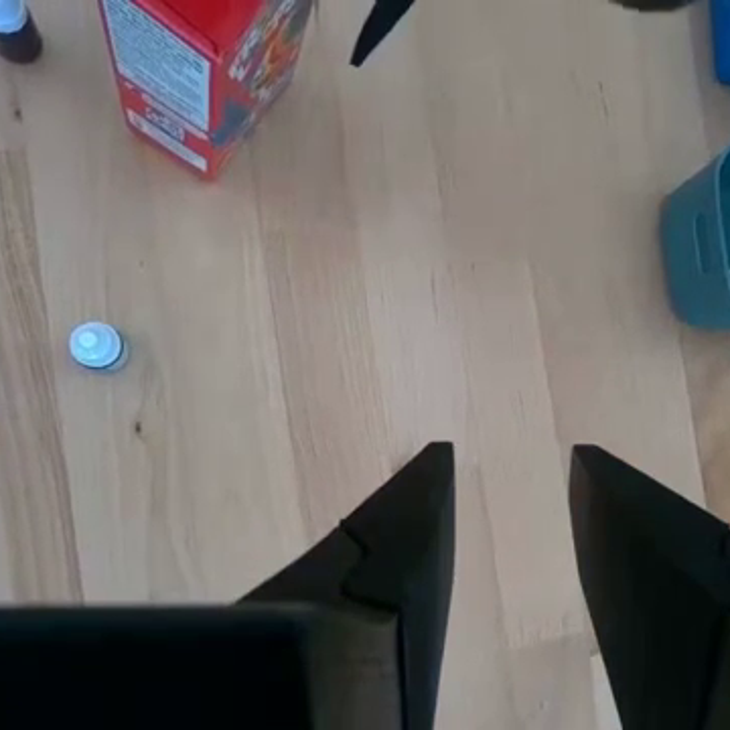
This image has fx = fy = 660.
Would you say the small white-capped bottle near (98, 345) is left or right of the gripper? Left.
Measure how far the red cereal carton near (205, 51) sits above or below the gripper's centerline in the wrist view. Report lengths in inches. A rough figure will do. Up 3 inches.
Lateral offset, tool tip to the red cereal carton near (205, 51) in inches? A rough figure will do. Left 3 inches.
would 10 inches of forward travel leave the gripper short of the small white-capped bottle near (98, 345)
Return a boolean. False
Tell me the along-axis distance from the gripper's tips to the red cereal carton near (205, 51). Report lengths in inches. A rough figure will do. 5 inches.
